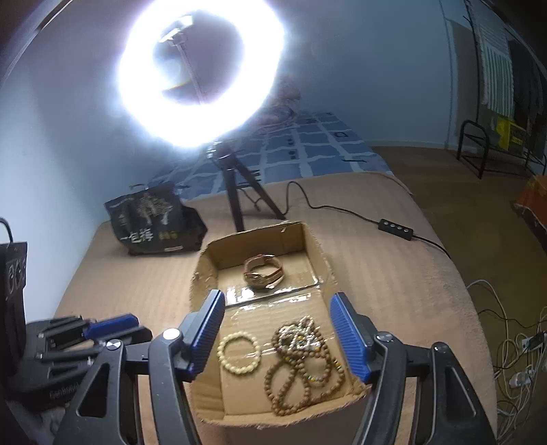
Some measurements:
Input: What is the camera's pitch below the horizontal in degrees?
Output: 37
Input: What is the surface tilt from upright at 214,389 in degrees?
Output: 10
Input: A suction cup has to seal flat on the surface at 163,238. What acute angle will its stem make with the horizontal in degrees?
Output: 18
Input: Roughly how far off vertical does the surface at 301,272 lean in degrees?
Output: 90
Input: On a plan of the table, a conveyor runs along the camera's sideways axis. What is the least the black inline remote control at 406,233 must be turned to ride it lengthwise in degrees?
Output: 42
